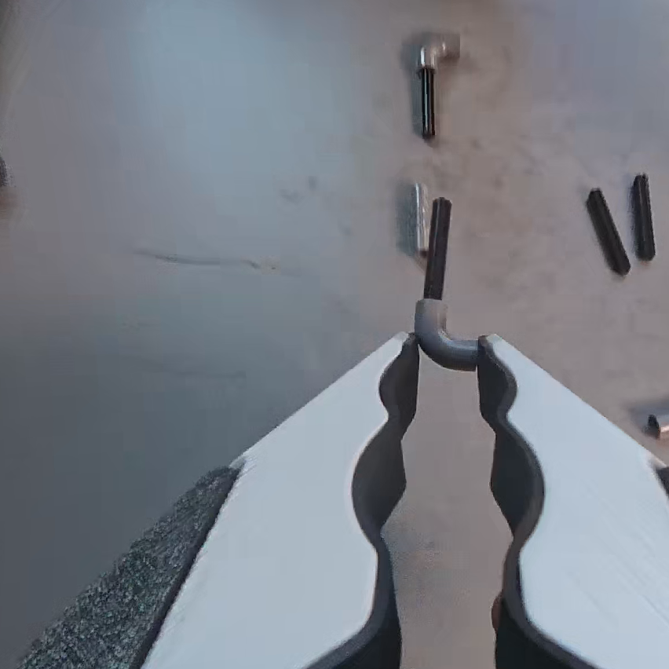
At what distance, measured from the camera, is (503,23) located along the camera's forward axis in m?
0.244

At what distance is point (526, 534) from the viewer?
0.078 metres

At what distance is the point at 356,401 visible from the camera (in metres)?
0.110

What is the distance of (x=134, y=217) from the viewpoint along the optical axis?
22.7 centimetres

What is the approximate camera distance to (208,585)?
0.077m

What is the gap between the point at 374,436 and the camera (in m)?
0.100

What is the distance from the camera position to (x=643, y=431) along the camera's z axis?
0.563 ft

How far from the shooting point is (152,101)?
0.809ft
